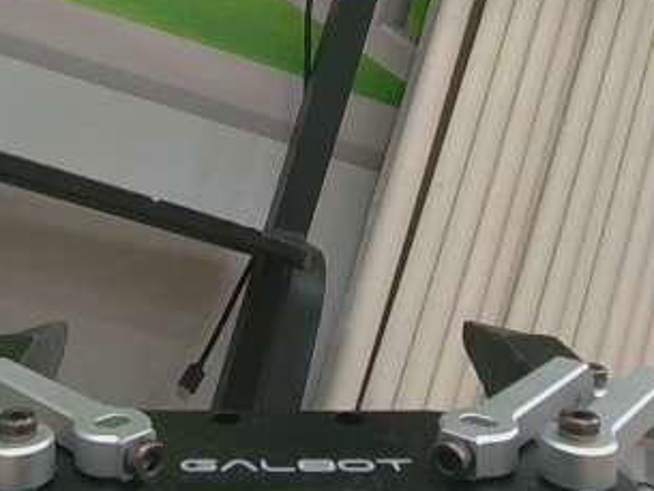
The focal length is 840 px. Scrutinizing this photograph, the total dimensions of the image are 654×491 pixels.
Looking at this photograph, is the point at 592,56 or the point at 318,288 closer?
the point at 318,288

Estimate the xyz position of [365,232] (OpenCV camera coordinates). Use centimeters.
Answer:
(4.4, -1.7, 101.7)

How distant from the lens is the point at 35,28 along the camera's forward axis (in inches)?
37.35

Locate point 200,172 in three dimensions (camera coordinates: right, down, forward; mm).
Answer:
(-155, -90, 1022)

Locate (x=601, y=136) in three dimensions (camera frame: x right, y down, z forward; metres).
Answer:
(0.311, -0.127, 0.995)

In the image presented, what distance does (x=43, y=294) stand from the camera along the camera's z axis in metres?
0.983

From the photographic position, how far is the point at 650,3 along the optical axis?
3.255 feet

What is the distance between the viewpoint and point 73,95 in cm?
97.1

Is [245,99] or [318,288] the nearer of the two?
[318,288]

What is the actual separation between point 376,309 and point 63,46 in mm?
477

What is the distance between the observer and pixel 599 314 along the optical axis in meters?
1.021

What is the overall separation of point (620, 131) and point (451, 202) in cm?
21.8

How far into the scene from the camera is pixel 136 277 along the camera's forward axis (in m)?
1.009

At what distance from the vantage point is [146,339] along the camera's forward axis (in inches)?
40.15

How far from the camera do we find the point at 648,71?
1001 millimetres

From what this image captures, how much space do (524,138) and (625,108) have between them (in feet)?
0.418

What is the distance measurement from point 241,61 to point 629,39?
0.451m

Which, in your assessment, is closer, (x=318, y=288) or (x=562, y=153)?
(x=318, y=288)

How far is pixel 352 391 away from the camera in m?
0.966

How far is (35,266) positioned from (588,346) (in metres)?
0.644

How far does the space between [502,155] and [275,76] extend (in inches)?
11.29
